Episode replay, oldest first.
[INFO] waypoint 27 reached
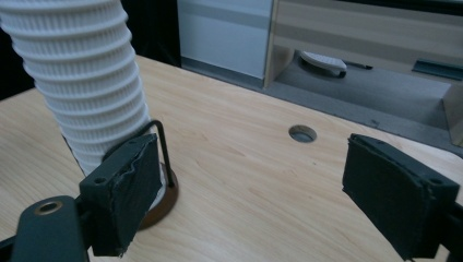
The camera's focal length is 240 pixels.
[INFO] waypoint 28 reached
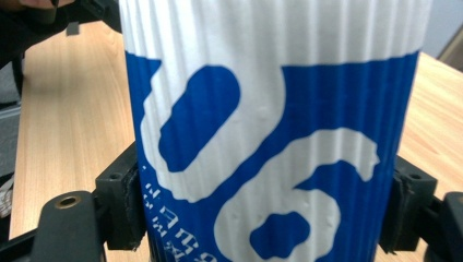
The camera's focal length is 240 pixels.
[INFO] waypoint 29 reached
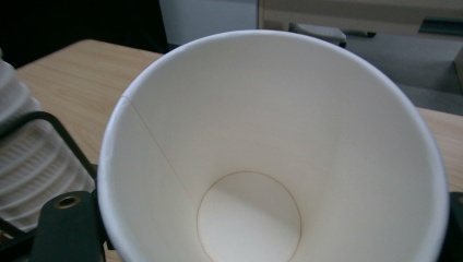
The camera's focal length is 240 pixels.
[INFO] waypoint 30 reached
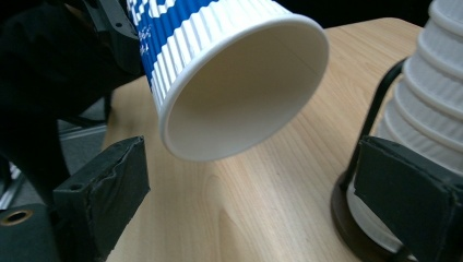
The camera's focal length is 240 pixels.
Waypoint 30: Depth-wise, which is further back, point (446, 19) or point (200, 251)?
point (200, 251)
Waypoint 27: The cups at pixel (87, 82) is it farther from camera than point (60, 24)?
Yes
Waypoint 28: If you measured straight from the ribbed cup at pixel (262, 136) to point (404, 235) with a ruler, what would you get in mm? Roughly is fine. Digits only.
58
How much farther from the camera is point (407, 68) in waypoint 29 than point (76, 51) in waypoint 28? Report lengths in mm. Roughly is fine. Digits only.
1154
